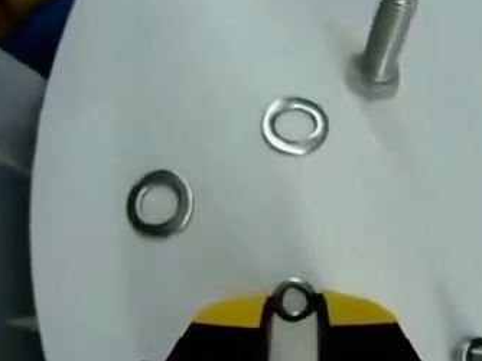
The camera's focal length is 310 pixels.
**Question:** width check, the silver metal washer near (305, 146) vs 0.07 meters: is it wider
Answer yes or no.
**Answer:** no

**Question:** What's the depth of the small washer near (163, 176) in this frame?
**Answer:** 0.149 meters

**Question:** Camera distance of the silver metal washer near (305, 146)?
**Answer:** 0.157 meters

